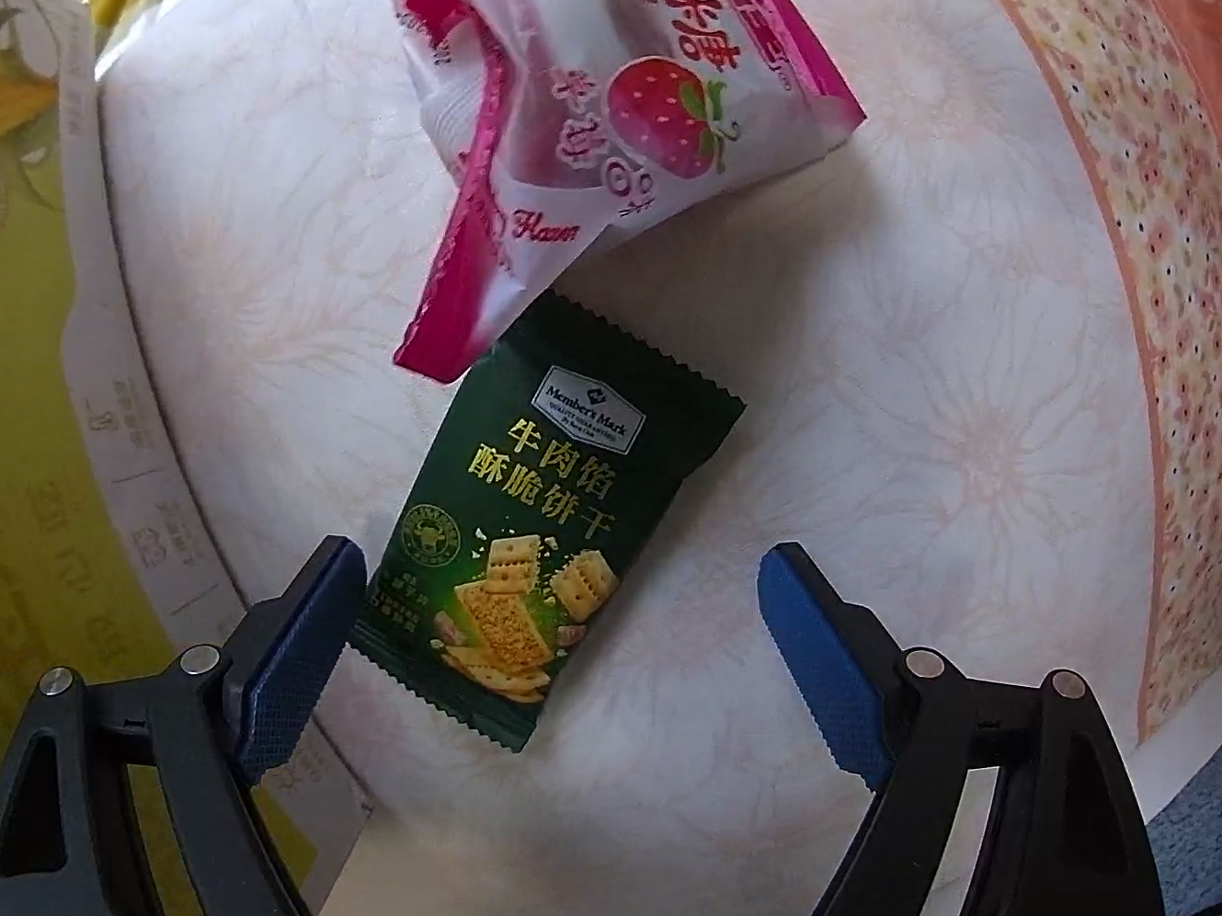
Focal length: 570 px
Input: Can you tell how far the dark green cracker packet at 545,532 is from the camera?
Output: It's 12.0 cm away.
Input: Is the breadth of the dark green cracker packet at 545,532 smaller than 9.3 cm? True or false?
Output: true
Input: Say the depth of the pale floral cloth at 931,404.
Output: Around 12.0 cm.
